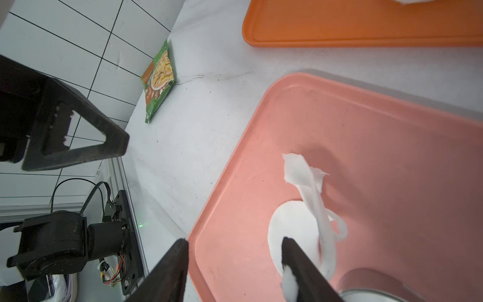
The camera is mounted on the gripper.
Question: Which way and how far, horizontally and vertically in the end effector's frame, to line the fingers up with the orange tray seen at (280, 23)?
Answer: Right by 5.7 centimetres / up by 13.0 centimetres.

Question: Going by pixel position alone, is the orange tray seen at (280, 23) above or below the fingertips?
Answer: Above.

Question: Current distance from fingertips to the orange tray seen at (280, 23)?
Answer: 25.3 centimetres.

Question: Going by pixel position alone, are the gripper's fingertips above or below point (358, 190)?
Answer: Below.

